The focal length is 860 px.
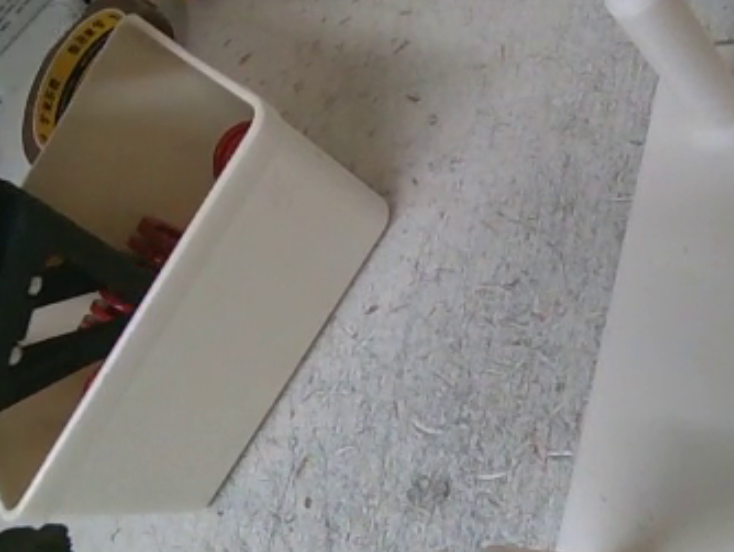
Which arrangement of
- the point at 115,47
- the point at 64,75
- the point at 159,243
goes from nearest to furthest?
the point at 115,47 → the point at 159,243 → the point at 64,75

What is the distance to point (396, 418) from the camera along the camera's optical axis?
268 millimetres

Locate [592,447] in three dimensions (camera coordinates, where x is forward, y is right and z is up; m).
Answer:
(0.214, 0.057, -0.043)

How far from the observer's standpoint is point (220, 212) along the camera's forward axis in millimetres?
245

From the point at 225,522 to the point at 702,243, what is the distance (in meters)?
0.186

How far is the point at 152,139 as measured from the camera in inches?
12.95

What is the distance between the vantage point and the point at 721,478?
0.188 m

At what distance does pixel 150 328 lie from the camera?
0.249m

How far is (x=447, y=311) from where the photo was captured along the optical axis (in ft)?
0.883

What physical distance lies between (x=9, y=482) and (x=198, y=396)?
6.2 centimetres

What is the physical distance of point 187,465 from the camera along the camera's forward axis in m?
0.289

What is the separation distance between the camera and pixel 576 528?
206 millimetres

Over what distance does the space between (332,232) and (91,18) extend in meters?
0.254

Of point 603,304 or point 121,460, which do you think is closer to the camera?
point 603,304

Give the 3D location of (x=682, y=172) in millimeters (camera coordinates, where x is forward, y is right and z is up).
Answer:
(229, 87, 29)

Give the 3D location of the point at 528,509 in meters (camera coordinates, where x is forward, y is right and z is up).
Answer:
(0.229, 0.044, -0.063)

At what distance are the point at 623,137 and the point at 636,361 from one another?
7.0 centimetres

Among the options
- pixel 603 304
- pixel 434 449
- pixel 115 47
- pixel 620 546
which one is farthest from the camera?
pixel 115 47

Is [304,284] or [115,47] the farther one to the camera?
[115,47]

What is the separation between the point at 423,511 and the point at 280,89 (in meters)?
0.192

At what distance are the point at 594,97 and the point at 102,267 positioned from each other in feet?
0.520

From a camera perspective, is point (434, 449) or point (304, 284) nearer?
point (434, 449)

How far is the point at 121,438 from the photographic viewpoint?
26.3cm
